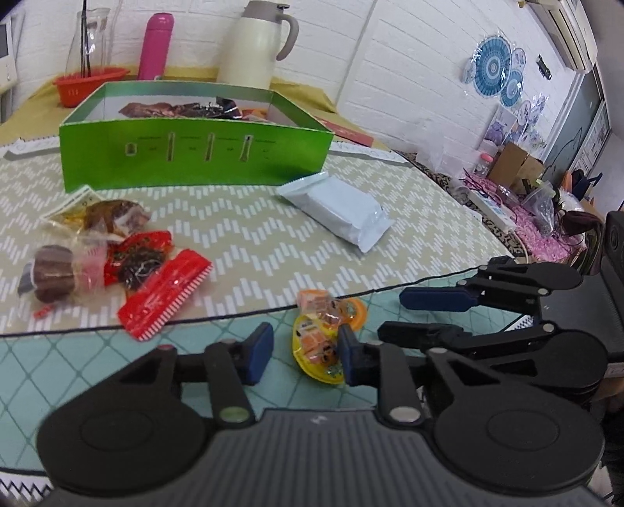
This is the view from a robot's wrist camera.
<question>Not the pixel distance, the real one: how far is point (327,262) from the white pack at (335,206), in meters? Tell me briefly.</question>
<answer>~0.059 meters</answer>
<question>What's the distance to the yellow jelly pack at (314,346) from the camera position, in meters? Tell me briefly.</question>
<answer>It's 0.148 meters away.</answer>
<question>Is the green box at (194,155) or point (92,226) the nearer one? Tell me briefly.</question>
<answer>point (92,226)</answer>
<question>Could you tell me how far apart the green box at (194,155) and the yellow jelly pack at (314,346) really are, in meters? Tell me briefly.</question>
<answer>It's about 0.206 meters.</answer>
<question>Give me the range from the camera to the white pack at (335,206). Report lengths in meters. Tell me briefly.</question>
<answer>It's roughly 0.268 meters from the lens.</answer>
